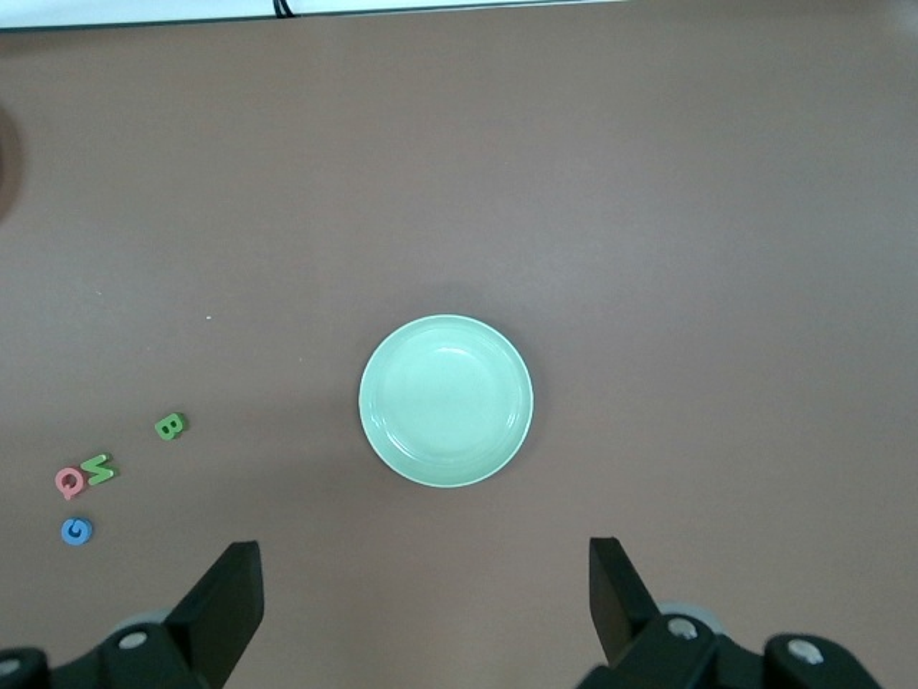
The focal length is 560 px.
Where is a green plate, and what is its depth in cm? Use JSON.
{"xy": [445, 386], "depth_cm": 65.2}
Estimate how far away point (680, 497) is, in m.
0.659
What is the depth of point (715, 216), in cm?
64.2
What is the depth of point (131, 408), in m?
0.659
